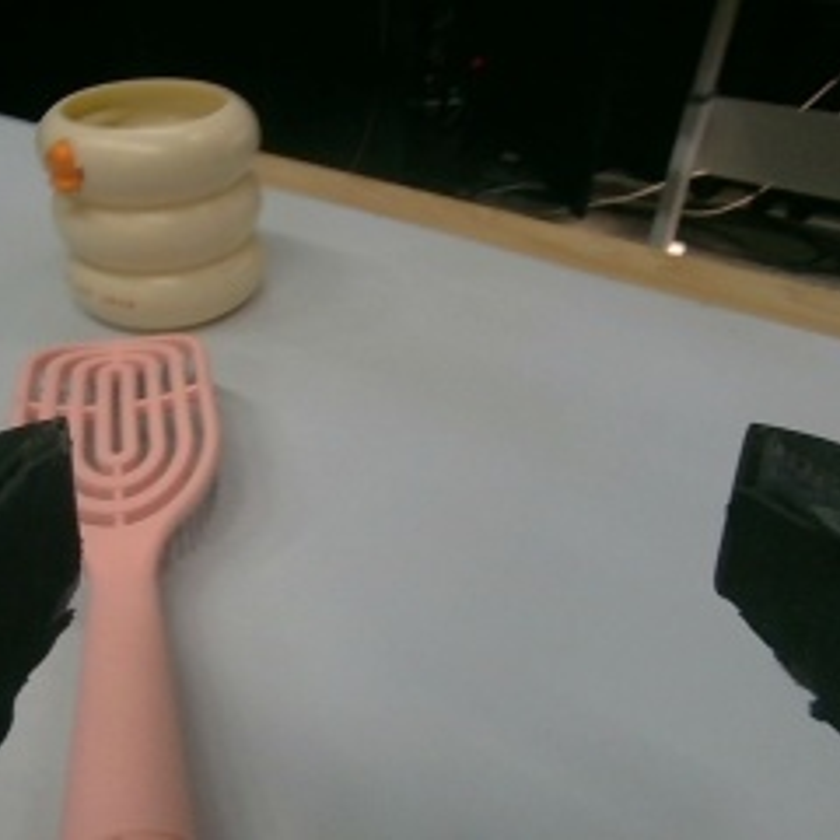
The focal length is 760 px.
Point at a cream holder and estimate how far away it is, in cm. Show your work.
Pixel: (148, 141)
Opposite edges: (53, 208), (259, 198)
Apparent span = √((259 - 53)² + (208 - 198)²) = 206 px
Actual span ≈ 9.6 cm
Depth = focal length × actual span / apparent span = 760 × 9.6 / 206 = 35.4 cm
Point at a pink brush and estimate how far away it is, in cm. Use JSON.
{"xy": [127, 390], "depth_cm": 28.9}
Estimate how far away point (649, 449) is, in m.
0.308
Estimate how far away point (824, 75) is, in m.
1.516
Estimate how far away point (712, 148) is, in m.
1.532
